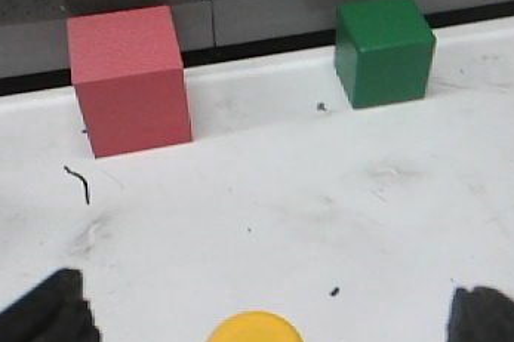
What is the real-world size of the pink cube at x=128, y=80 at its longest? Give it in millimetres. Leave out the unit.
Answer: 81
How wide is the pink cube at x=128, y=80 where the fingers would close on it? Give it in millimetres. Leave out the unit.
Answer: 58
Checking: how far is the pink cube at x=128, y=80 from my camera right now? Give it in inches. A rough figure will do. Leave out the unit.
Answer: 16
